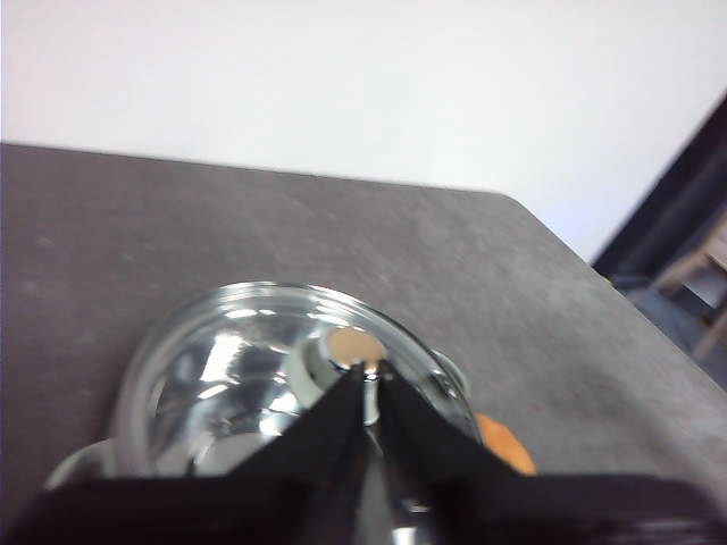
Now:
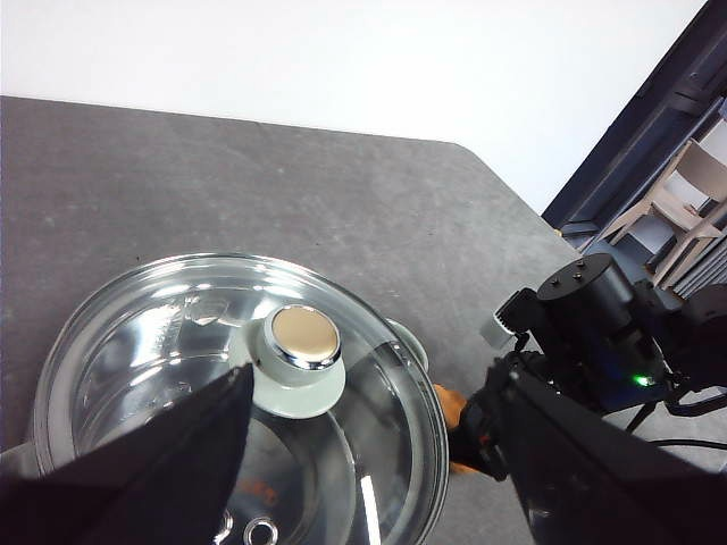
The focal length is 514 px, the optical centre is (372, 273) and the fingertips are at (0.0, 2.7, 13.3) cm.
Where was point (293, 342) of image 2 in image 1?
[344, 357]
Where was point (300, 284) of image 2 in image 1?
[349, 314]
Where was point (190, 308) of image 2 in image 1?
[252, 331]
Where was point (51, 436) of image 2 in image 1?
[131, 435]
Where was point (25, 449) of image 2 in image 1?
[107, 444]
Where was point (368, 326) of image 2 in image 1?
[412, 353]
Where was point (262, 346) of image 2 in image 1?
[317, 361]
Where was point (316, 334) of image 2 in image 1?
[365, 350]
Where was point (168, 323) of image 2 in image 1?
[233, 345]
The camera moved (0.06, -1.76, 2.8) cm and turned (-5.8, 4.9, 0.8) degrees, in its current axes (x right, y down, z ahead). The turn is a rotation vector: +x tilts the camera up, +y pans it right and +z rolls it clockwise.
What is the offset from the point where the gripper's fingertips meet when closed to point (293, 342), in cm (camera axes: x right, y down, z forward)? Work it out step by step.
Same point in image 1: (344, 357)
Lens distortion: small
Corrected for the turn = (344, 357) rotated by (5.8, -4.9, -0.8) degrees = (301, 305)
Disparity in y = 305 − 342 = -37 px
Pixels from centre = 305 − 273 = 32 px
Depth = (focal length × move down − pixels from centre × move ahead) ÷ disparity = (514 × (-1.76) − 32 × 2.8) ÷ (-37) = (-904.64 − 89.6) ÷ (-37) = -994.24 ÷ (-37) = 26.9 cm
Right of the camera = (x − centre x) × depth ÷ focal length = (293 − 372) × 26.9 ÷ 514 = -4.1 cm
Down from the camera = (y − centre y) × depth ÷ focal length = (342 − 273) × 26.9 ÷ 514 = 3.6 cm
Offset = (right, down, depth) − fingertips = (-4.1, 3.6, 26.9) − (0.0, 2.7, 13.3) = (-4.1, 0.9, 13.6) cm
Between the fingers? no
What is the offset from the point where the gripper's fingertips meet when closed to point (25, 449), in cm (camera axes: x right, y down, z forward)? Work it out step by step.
Same point in image 1: (107, 444)
Lens distortion: small
Corrected for the turn = (107, 444) rotated by (5.8, -4.9, -0.8) degrees = (60, 399)
Disparity in y = 399 − 449 = -50 px
Pixels from centre = 399 − 273 = 126 px
Depth = (focal length × move down − pixels from centre × move ahead) ÷ disparity = (514 × (-1.76) − 126 × 2.8) ÷ (-50) = (-904.64 − 352.8) ÷ (-50) = -1257.44 ÷ (-50) = 25.1 cm
Right of the camera = (x − centre x) × depth ÷ focal length = (25 − 372) × 25.1 ÷ 514 = -16.9 cm
Down from the camera = (y − centre y) × depth ÷ focal length = (449 − 273) × 25.1 ÷ 514 = 8.6 cm
Offset = (right, down, depth) − fingertips = (-16.9, 8.6, 25.1) − (0.0, 2.7, 13.3) = (-16.9, 5.9, 11.8) cm
Between the fingers? no
